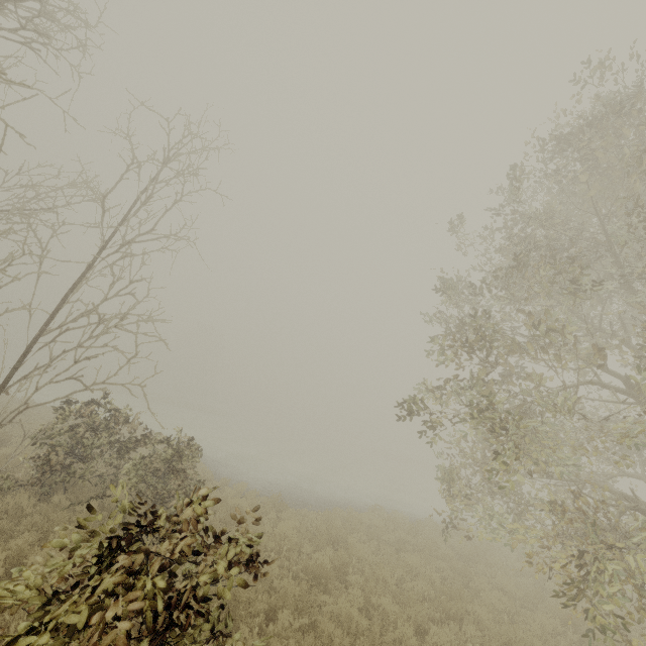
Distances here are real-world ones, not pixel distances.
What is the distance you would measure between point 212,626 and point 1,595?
1574mm

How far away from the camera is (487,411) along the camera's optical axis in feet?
21.1

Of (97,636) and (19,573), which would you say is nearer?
(97,636)

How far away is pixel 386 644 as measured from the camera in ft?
18.3

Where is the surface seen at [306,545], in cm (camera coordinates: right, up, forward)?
(-47, -634, 920)

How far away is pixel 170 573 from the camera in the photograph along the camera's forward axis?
122 inches

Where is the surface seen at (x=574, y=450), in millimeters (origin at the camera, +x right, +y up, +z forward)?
(5147, -2610, 6602)

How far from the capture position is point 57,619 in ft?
5.90

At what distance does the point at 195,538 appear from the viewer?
7.81 feet

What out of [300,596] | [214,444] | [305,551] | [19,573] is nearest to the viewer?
[19,573]

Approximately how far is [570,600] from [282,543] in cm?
630

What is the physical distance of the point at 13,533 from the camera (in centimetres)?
658

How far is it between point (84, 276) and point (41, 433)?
3628mm

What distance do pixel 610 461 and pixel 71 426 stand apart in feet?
53.2

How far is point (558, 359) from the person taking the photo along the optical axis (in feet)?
22.3

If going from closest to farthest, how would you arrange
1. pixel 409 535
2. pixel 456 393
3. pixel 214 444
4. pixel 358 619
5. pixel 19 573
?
pixel 19 573 → pixel 358 619 → pixel 456 393 → pixel 409 535 → pixel 214 444

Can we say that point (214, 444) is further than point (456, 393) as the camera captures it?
Yes

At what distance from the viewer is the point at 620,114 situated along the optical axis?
6.68m

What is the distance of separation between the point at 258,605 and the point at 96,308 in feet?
22.3

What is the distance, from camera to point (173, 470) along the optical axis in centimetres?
832

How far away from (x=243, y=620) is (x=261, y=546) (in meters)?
2.78

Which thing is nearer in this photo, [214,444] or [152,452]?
[152,452]
